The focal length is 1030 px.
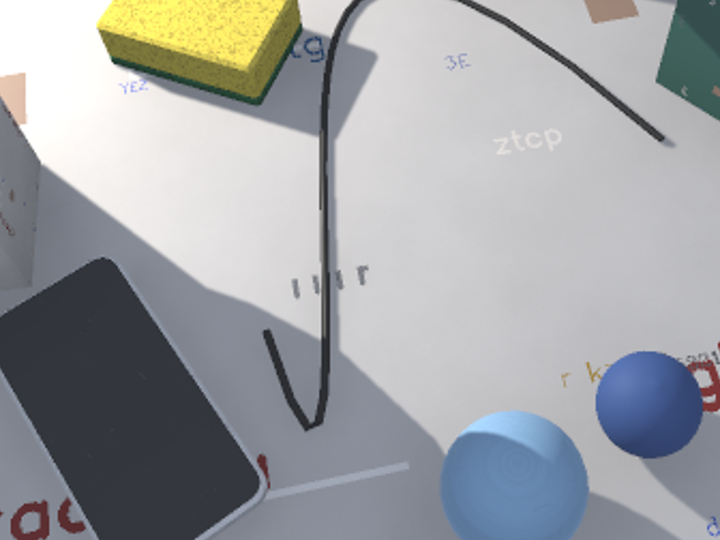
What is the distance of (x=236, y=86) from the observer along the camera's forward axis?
517 millimetres

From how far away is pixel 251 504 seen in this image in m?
0.426

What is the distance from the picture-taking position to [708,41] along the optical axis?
46.7 cm

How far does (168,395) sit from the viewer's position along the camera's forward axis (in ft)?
1.473

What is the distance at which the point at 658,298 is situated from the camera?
0.460 meters

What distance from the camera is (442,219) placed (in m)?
0.488
